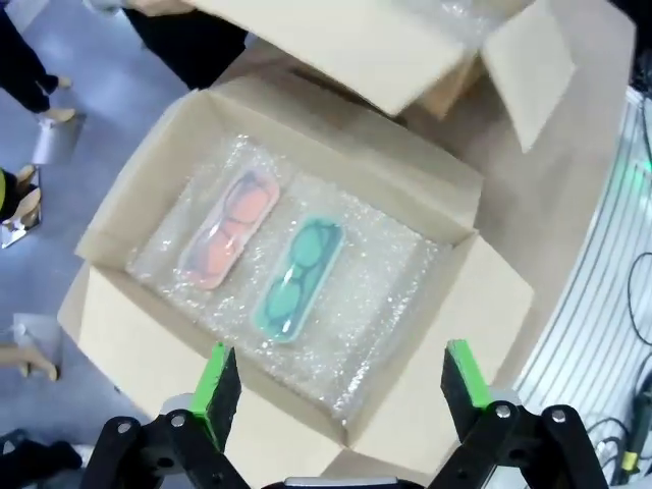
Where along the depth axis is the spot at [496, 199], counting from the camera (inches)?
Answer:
Maybe 18.2in.
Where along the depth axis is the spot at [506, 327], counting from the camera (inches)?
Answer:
Maybe 14.2in.
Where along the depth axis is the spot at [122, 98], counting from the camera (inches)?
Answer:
Maybe 61.9in.
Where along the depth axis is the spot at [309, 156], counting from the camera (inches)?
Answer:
Maybe 17.6in.
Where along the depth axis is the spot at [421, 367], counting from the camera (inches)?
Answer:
Maybe 13.1in.
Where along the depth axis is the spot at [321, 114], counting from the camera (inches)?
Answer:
Maybe 17.1in.
